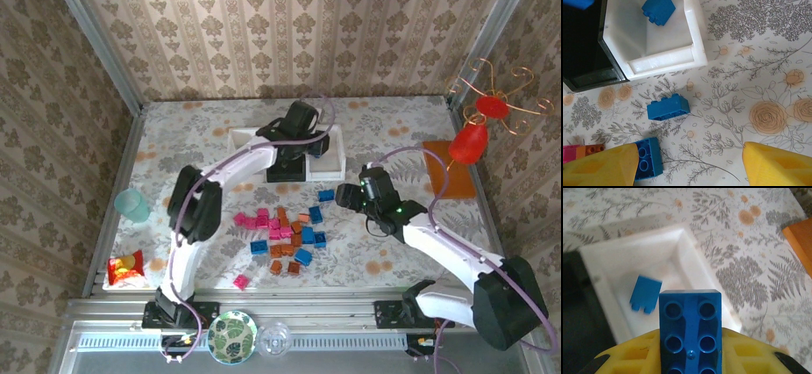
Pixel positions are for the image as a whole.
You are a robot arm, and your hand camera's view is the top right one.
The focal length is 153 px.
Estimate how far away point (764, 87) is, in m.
0.184
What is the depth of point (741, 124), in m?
0.184
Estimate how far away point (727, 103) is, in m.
0.196
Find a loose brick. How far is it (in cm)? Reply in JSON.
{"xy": [668, 107], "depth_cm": 18.9}
